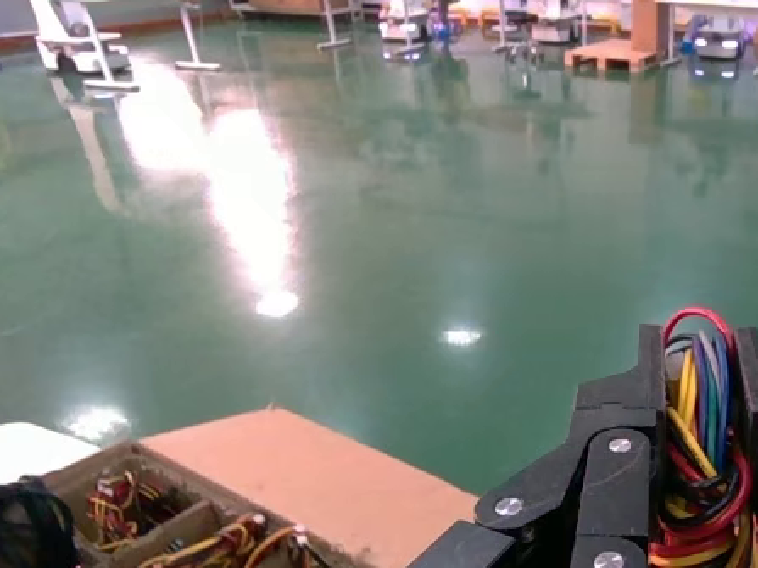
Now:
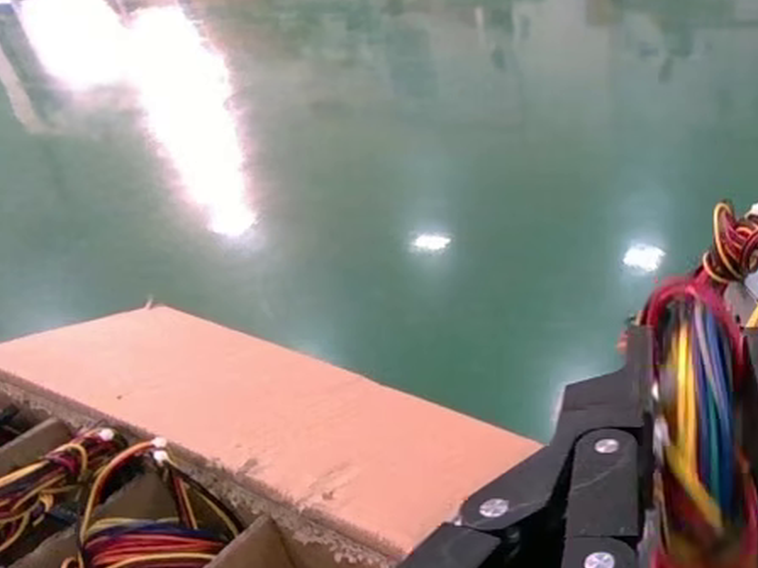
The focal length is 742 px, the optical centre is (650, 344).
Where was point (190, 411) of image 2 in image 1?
[315, 502]
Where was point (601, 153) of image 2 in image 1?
[636, 266]
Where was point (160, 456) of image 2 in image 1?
[301, 540]
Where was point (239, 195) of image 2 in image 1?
[298, 287]
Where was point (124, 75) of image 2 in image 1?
[201, 168]
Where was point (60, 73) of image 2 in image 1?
[145, 164]
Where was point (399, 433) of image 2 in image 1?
hidden
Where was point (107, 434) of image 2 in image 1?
[259, 519]
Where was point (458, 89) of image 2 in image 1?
[507, 197]
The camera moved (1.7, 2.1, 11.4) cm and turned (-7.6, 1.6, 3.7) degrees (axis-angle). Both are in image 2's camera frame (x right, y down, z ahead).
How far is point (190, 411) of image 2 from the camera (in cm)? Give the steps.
In image 1: (315, 502)
Lens distortion: small
With the camera's turn undone = (315, 502) rotated by (7.6, -1.6, -3.7) degrees = (305, 424)
Parallax in x = 305 - 190 = 115 px
Pixels from centre = 305 - 650 = -345 px
Depth = (focal length · move right - pixels from centre · move ahead) / parallax = (742 · 1.7 - (-345) · 11.4) / 115 = (1261.4 - (-3933)) / 115 = 5194.4 / 115 = 45.2 cm
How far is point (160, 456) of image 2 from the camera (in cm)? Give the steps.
In image 1: (301, 540)
Lens distortion: small
With the camera's turn undone = (301, 540) rotated by (7.6, -1.6, -3.7) degrees = (296, 462)
Parallax in x = 296 - 160 = 136 px
Pixels from centre = 296 - 650 = -354 px
Depth = (focal length · move right - pixels from centre · move ahead) / parallax = (742 · 1.7 - (-354) · 11.4) / 136 = (1261.4 - (-4035.6)) / 136 = 5297 / 136 = 38.9 cm
